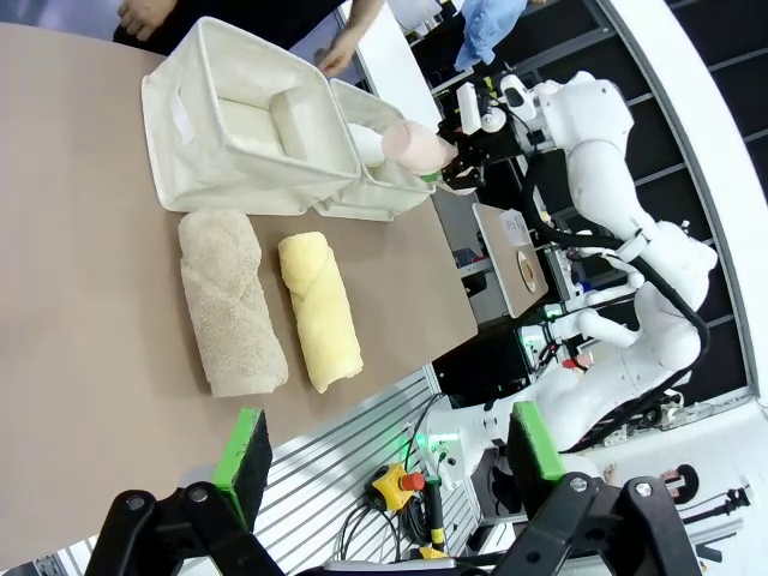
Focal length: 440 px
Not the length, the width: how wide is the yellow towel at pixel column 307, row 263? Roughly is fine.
about 7 cm

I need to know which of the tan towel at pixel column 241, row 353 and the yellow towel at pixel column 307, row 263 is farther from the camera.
the yellow towel

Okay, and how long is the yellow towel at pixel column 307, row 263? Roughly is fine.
about 20 cm

